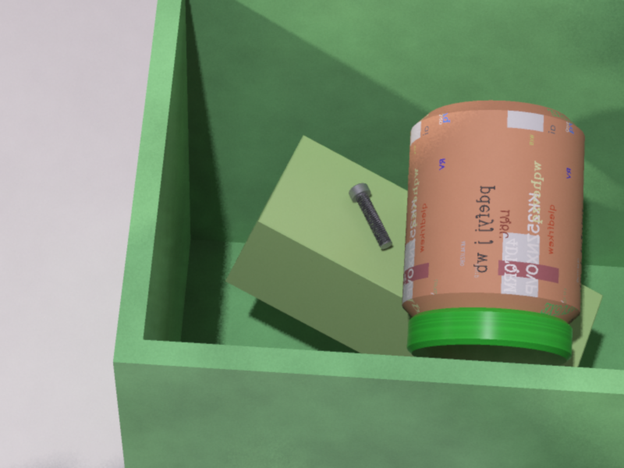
In camera coordinates, the bolt near <370, 214> has a depth of 72.3 cm.
Straight-line distance, the point at <458, 441> to the jar near <494, 233>: 8.4 cm.
Comparing the point at <398, 319> and the point at <133, 306>, the smaller distance from the camera belongs to the point at <133, 306>.
